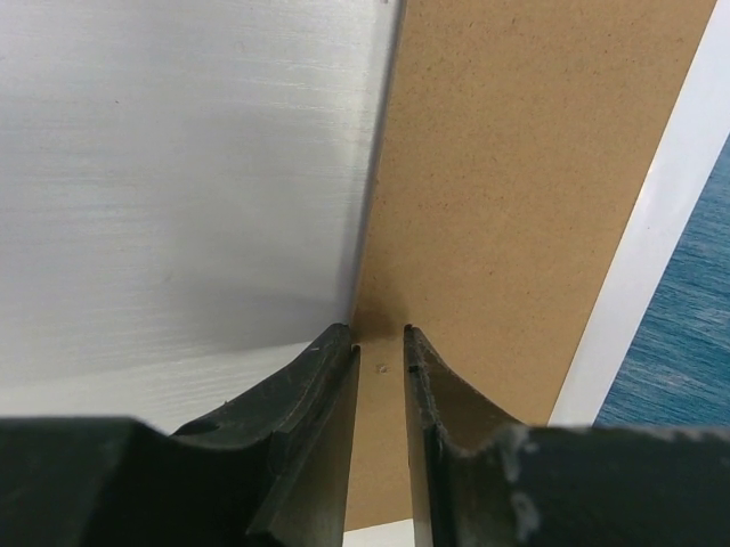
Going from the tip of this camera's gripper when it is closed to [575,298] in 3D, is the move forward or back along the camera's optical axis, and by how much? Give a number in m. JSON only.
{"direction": "forward", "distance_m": 0.021}

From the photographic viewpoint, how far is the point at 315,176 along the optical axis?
12.2cm

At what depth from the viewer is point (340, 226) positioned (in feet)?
0.430

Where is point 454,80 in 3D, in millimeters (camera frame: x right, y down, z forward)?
(22, -46, 117)

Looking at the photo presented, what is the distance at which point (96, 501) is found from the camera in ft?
0.103

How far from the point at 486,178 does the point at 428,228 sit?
0.069 feet

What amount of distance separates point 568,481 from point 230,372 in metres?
0.132

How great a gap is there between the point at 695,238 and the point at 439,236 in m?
0.096

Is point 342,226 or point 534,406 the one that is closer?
point 342,226

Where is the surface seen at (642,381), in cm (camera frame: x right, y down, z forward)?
(11.6, 4.5, 19.8)

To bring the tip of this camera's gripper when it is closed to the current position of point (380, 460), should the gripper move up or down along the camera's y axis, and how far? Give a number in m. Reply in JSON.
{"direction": "down", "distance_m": 0.055}

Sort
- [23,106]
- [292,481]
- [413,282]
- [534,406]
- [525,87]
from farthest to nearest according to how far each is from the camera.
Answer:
[534,406] → [413,282] → [525,87] → [23,106] → [292,481]

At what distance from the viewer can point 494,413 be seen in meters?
0.080

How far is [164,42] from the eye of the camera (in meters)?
0.099

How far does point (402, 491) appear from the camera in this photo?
208 mm

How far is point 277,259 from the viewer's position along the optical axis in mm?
133

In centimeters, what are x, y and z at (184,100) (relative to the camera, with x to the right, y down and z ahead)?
(-3.8, -3.6, 10.6)

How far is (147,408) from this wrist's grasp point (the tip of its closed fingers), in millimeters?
72

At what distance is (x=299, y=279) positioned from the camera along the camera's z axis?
0.138 meters

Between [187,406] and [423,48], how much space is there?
122 mm

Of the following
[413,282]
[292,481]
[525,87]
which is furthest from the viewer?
[413,282]

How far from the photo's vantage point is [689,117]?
5.46 inches

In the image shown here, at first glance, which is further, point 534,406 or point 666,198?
point 534,406

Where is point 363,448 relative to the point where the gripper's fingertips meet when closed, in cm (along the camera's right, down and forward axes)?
(-0.4, 4.7, 3.6)

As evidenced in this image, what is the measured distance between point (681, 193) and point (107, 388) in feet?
0.608

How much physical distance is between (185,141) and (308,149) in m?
0.027

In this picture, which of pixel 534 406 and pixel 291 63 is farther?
pixel 534 406
